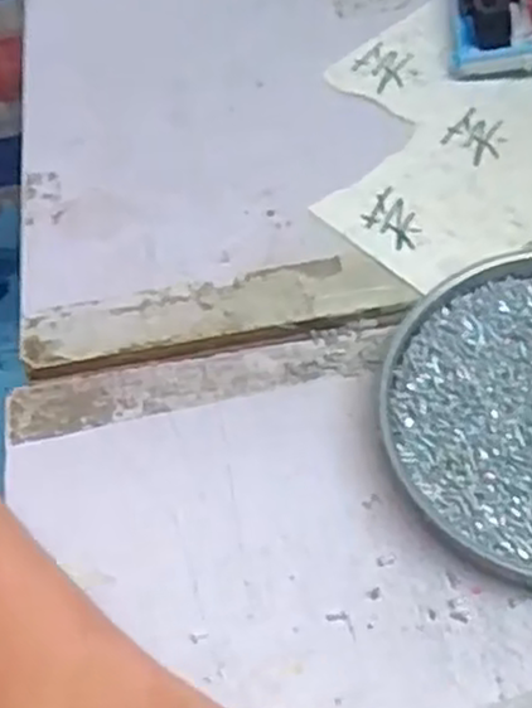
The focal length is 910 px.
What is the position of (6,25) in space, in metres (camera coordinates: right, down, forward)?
(-0.295, -0.378, 1.127)

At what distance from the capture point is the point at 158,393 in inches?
14.66

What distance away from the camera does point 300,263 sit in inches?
15.46

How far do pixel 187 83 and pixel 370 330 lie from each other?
0.168 m

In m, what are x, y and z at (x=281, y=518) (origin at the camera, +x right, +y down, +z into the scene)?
(0.006, 0.060, 0.332)

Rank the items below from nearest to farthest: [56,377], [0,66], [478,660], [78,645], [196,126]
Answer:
1. [78,645]
2. [478,660]
3. [56,377]
4. [196,126]
5. [0,66]

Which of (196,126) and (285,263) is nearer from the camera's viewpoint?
(285,263)

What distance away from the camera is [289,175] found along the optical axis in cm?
42.2

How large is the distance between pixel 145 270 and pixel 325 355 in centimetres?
8.5

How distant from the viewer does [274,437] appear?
35.4 cm

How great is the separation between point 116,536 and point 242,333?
0.095 metres

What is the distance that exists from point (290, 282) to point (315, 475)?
3.55 inches

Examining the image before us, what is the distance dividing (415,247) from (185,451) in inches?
5.11

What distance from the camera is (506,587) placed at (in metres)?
0.305

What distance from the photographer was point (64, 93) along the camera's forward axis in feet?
1.528

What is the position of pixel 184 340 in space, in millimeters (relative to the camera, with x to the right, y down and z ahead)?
(-32, -5, 378)

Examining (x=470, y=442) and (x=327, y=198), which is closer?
(x=470, y=442)

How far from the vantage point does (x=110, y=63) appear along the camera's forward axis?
1.554 ft

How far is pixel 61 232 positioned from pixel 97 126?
0.062 metres

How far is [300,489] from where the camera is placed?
13.29 inches

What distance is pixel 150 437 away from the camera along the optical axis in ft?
1.187

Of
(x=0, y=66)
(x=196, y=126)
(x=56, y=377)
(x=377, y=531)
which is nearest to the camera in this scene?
(x=377, y=531)

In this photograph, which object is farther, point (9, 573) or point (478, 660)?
point (478, 660)
